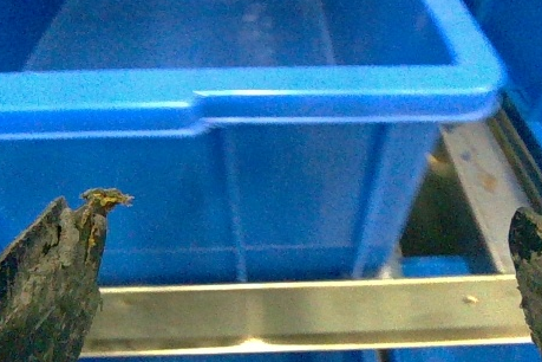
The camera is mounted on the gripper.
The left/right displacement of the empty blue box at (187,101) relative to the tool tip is 3.6 cm left.
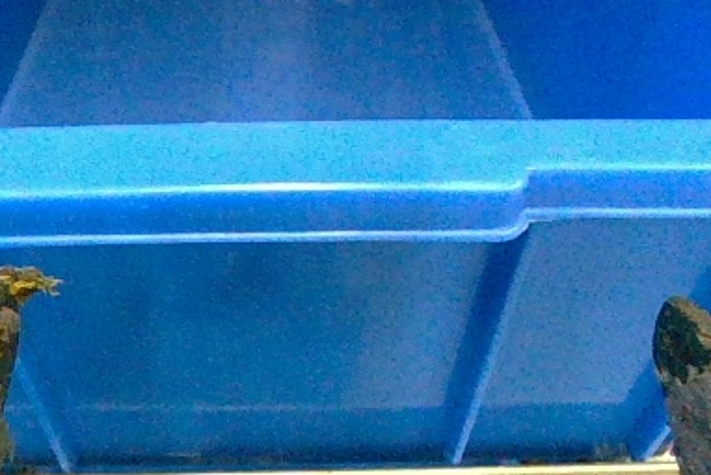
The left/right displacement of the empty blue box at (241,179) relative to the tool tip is 1.5 cm left.
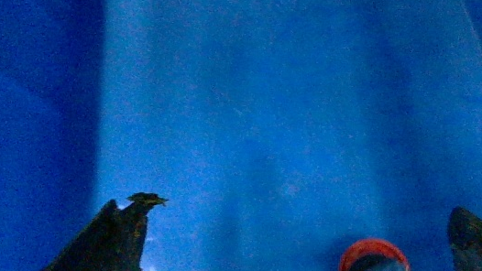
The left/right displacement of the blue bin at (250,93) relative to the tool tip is 2.2 cm left.
